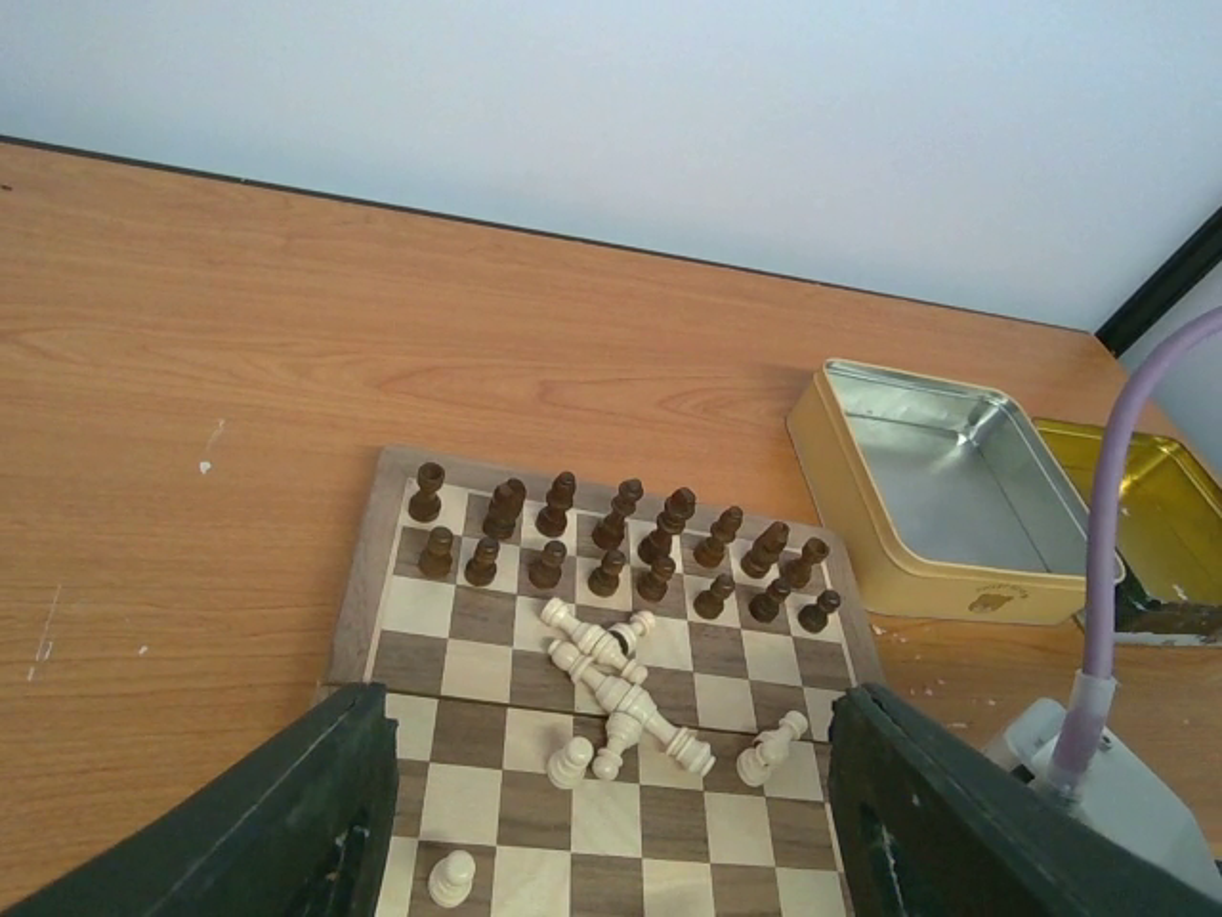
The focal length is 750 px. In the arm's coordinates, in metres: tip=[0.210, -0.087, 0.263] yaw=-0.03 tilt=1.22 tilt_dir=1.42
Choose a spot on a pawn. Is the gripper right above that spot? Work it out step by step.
Pawn: at (711, 602)
Spot straight below the gripper: below the image
Gap right in the image ≈ 0.122 m
Gap up in the image ≈ 0.180 m
Image right, in the arm's axes = (cos(yaw), sin(yaw)) = (cos(-0.03), sin(-0.03)) = (1.000, -0.030)
Image up, in the arm's axes = (-sin(yaw), cos(yaw)) = (0.030, 1.000)
Move = gap right × image right + gap up × image up = 0.122 × (1.000, -0.030) + 0.180 × (0.030, 1.000) = (0.127, 0.176) m
Goal = tip + move = (0.210, -0.087) + (0.127, 0.176) = (0.337, 0.089) m
Length of the move = √(0.127² + 0.176²) = 0.217 m
Lined up (within 0.02 m)? 0.217 ≥ 0.02, so no
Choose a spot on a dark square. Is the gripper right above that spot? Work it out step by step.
Dark square: at (673, 812)
Spot straight below the gripper: below the image
Gap right in the image ≈ 0.100 m
Gap up in the image ≈ 0.075 m
Image right, in the arm's axes = (cos(yaw), sin(yaw)) = (cos(-0.03), sin(-0.03)) = (1.000, -0.030)
Image up, in the arm's axes = (-sin(yaw), cos(yaw)) = (0.030, 1.000)
Move = gap right × image right + gap up × image up = 0.100 × (1.000, -0.030) + 0.075 × (0.030, 1.000) = (0.102, 0.072) m
Goal = tip + move = (0.210, -0.087) + (0.102, 0.072) = (0.312, -0.015) m
Length of the move = √(0.102² + 0.072²) = 0.125 m
Lined up (within 0.02 m)? 0.125 ≥ 0.02, so no
